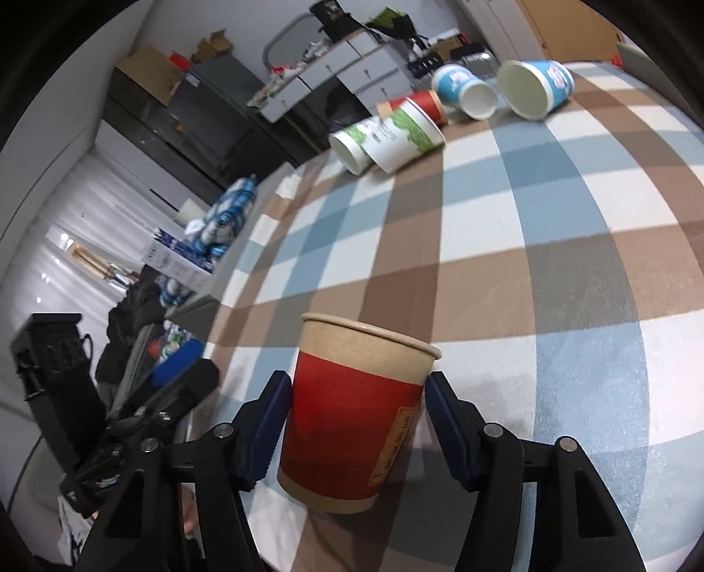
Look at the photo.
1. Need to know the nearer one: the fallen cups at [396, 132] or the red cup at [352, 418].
the red cup
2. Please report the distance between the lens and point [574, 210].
13.3 cm
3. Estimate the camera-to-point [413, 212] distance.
23.5 cm
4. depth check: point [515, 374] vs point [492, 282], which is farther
point [492, 282]
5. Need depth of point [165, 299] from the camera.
47.3 cm
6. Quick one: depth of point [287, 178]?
51.3 cm
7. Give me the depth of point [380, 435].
10.1 cm
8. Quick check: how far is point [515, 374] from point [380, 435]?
7.4 cm
